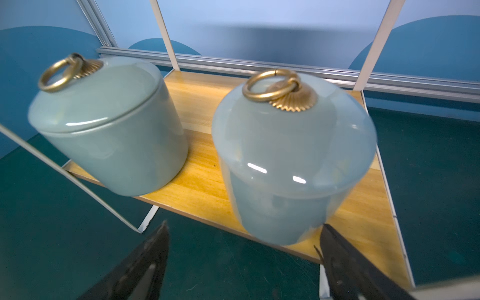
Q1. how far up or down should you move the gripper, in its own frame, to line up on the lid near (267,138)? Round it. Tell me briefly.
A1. It's 6 centimetres up.

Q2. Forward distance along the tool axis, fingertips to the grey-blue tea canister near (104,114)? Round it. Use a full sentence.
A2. Depth-wise, along the approach, the grey-blue tea canister near (104,114) lies in front of the fingers by 3 centimetres.

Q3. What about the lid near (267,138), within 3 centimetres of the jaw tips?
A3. nope

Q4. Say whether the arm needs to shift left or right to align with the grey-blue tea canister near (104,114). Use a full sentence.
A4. Relative to the gripper, the grey-blue tea canister near (104,114) is on the left.

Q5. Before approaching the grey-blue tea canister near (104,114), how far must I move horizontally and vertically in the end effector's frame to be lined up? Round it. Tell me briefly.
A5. It's 8 centimetres to the left and 6 centimetres up.

